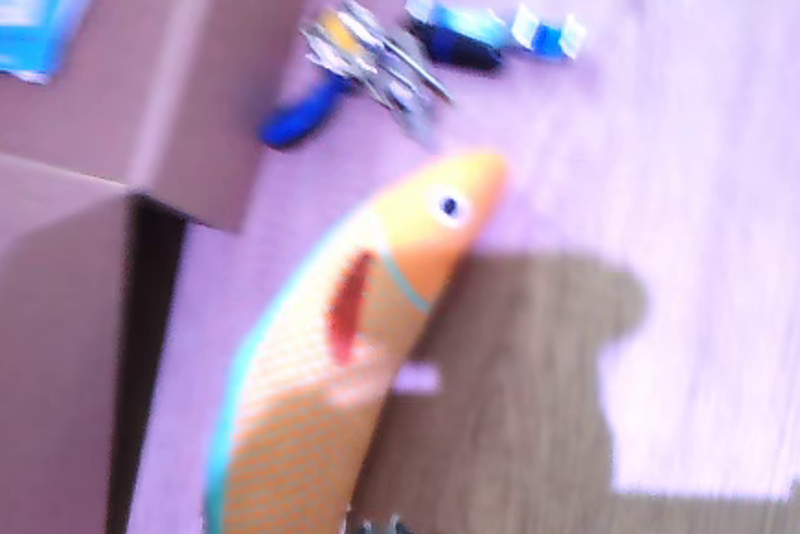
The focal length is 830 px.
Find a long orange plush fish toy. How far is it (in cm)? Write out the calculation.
Position in the image: (313, 371)
Edge pixels: (240, 351), (377, 415)
Apparent span = √((377 − 240)² + (415 − 351)²) = 151 px
Real span ≈ 5.0 cm
Depth = focal length × real span ÷ apparent span = 830 × 5.0 ÷ 151 = 27.5 cm
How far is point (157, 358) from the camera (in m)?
0.347
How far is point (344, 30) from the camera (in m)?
0.311
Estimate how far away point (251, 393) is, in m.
0.267
